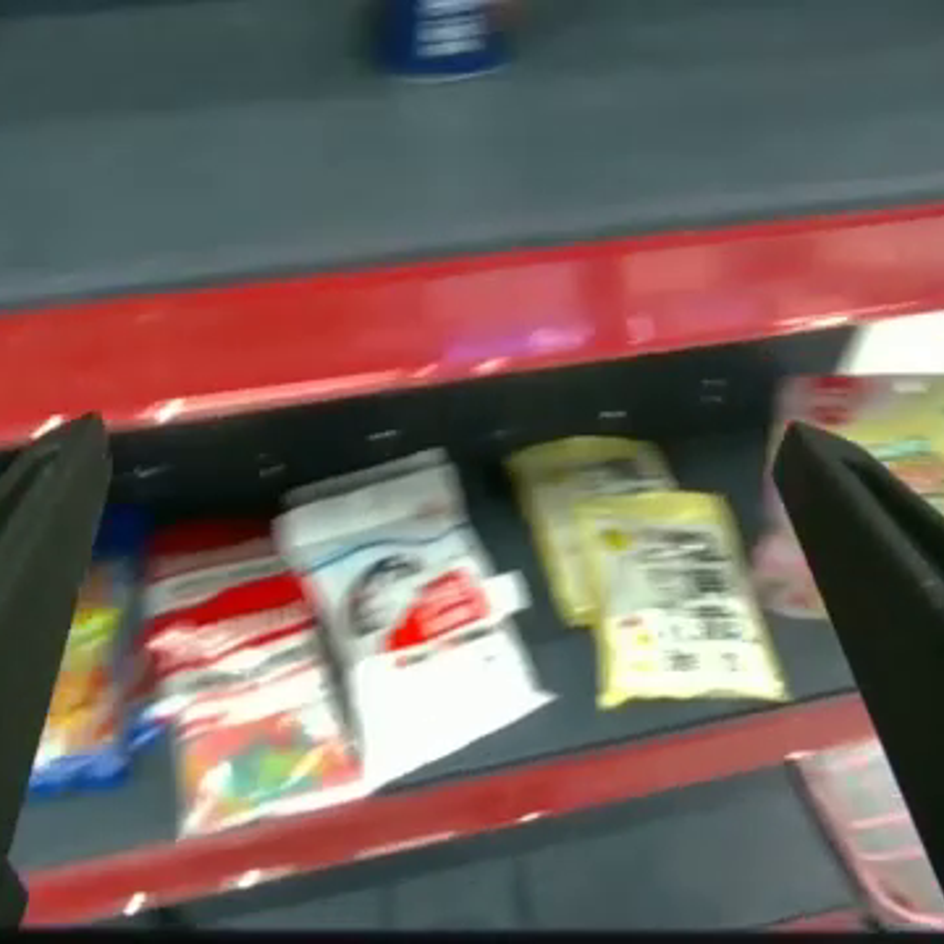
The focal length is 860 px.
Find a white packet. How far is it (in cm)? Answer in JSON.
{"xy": [376, 538], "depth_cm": 67.2}
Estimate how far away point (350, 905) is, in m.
0.903
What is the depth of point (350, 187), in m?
0.318
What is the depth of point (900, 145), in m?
0.327
